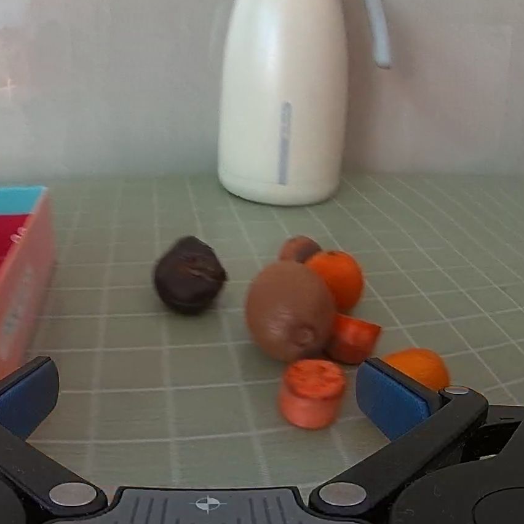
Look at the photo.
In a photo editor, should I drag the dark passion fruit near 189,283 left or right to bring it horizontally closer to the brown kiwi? right
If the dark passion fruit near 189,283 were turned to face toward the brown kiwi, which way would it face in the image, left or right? right
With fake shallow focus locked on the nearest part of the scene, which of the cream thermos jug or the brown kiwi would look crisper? the brown kiwi
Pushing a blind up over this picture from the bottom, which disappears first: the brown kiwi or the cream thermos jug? the brown kiwi
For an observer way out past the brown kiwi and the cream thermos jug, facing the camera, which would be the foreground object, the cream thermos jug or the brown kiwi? the cream thermos jug
